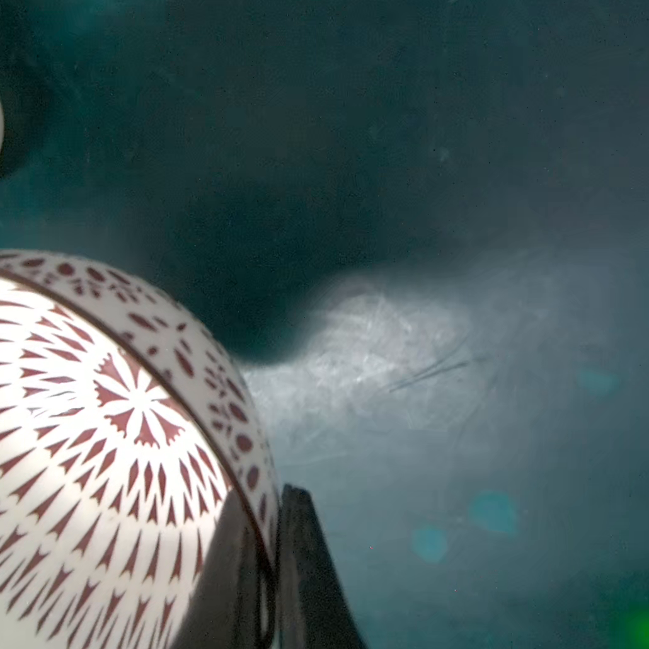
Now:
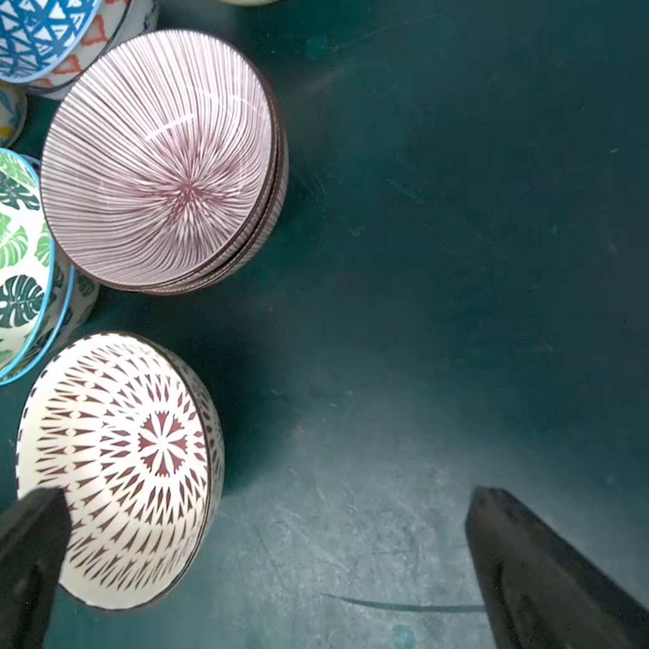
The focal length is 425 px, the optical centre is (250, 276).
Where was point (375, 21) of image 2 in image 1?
out of view
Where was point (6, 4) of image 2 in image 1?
out of view
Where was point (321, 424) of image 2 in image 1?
hidden
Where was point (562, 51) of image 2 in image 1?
out of view
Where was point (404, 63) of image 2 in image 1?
out of view
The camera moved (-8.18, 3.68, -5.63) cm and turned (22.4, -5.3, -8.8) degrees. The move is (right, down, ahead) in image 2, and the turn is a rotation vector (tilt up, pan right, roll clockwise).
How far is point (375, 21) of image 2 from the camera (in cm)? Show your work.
Match in image 1: out of view, so can't triangulate
Depth by eye ≈ 23.5 cm
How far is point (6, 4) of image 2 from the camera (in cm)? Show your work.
Match in image 1: out of view, so can't triangulate
Depth by eye ≈ 27.2 cm
